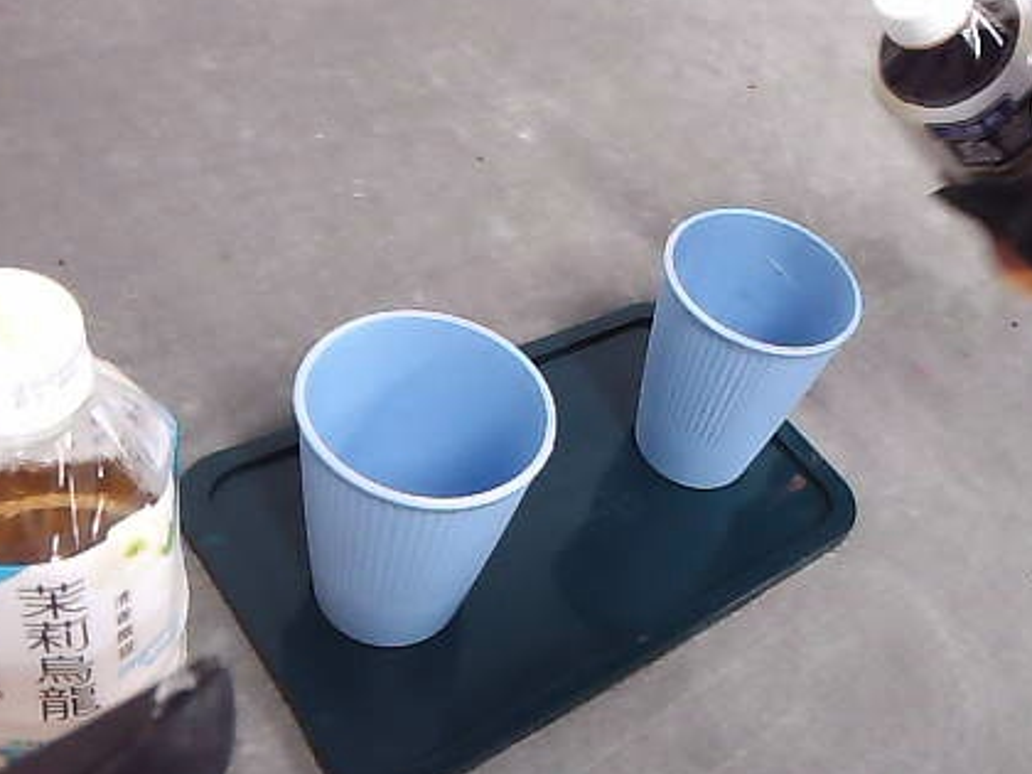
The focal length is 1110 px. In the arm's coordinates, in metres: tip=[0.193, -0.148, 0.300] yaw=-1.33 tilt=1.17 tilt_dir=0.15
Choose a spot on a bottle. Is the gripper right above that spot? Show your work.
Bottle: at (15, 480)
Where the gripper would land: below the picture
Error right in the picture ≈ -0.113 m
Error up in the picture ≈ 0.085 m
Picture right, in the arm's axes = (cos(yaw), sin(yaw)) = (cos(-1.33), sin(-1.33)) = (0.238, -0.971)
Picture up, in the arm's axes = (-sin(yaw), cos(yaw)) = (0.971, 0.238)
Move = error right · picture right + error up · picture up = -0.113 · (0.238, -0.971) + 0.085 · (0.971, 0.238) = (0.056, 0.130) m
Target = tip + move = (0.193, -0.148) + (0.056, 0.130) = (0.249, -0.018) m
Length of the move = √(0.056² + 0.130²) = 0.142 m
Lined up (within 0.02 m)? 0.142 ≥ 0.02, so no
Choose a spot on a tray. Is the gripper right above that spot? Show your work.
Tray: at (615, 561)
Where the gripper would land: below the picture
Error right in the picture ≈ 0.042 m
Error up in the picture ≈ 0.227 m
Picture right, in the arm's axes = (cos(yaw), sin(yaw)) = (cos(-1.33), sin(-1.33)) = (0.238, -0.971)
Picture up, in the arm's axes = (-sin(yaw), cos(yaw)) = (0.971, 0.238)
Move = error right · picture right + error up · picture up = 0.042 · (0.238, -0.971) + 0.227 · (0.971, 0.238) = (0.230, 0.013) m
Target = tip + move = (0.193, -0.148) + (0.230, 0.013) = (0.423, -0.135) m
Length of the move = √(0.230² + 0.013²) = 0.230 m
Lined up (within 0.02 m)? 0.230 ≥ 0.02, so no
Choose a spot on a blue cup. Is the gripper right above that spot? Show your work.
Blue cup: at (423, 414)
Where the gripper would land: below the picture
Error right in the picture ≈ -0.043 m
Error up in the picture ≈ 0.224 m
Picture right, in the arm's axes = (cos(yaw), sin(yaw)) = (cos(-1.33), sin(-1.33)) = (0.238, -0.971)
Picture up, in the arm's axes = (-sin(yaw), cos(yaw)) = (0.971, 0.238)
Move = error right · picture right + error up · picture up = -0.043 · (0.238, -0.971) + 0.224 · (0.971, 0.238) = (0.207, 0.095) m
Target = tip + move = (0.193, -0.148) + (0.207, 0.095) = (0.400, -0.053) m
Length of the move = √(0.207² + 0.095²) = 0.228 m
Lined up (within 0.02 m)? 0.228 ≥ 0.02, so no
